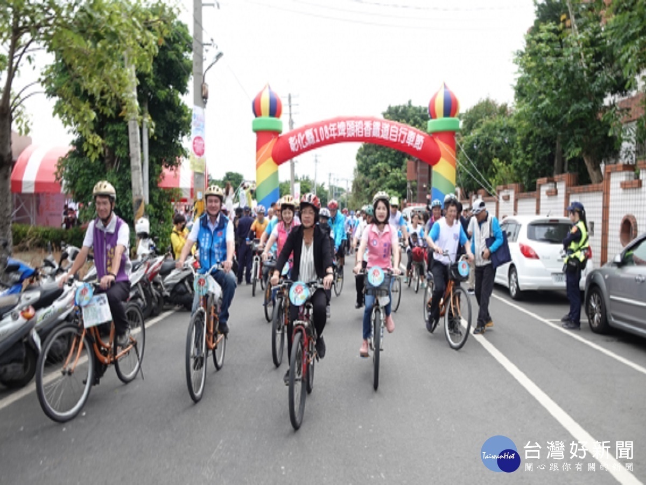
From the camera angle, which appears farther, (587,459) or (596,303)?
(596,303)

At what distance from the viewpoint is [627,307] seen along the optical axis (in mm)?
7805

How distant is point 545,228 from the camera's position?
38.4ft

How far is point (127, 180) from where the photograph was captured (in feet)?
60.0

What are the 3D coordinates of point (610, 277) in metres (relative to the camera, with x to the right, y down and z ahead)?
(4.10, 0.50, 8.35)

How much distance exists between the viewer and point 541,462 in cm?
407

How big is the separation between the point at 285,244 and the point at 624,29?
8403 mm

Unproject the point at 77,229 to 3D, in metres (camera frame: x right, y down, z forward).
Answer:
(-7.90, -0.42, 18.89)

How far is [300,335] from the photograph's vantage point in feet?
15.6

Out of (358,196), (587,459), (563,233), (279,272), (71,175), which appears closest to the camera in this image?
(587,459)

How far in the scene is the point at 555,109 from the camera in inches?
698

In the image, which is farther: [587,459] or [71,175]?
[71,175]

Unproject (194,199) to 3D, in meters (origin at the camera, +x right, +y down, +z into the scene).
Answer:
(-3.41, -1.14, 15.60)

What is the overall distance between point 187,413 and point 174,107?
1571cm

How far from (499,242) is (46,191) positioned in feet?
63.6

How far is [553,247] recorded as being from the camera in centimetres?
1132

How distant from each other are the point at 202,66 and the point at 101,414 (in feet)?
40.6

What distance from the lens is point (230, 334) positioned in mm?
8297

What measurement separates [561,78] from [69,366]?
16601 mm

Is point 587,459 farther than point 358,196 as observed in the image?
No

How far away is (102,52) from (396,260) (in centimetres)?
442

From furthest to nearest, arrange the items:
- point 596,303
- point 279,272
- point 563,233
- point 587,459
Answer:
point 563,233 > point 596,303 > point 279,272 > point 587,459

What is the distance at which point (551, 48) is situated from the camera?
18.0m
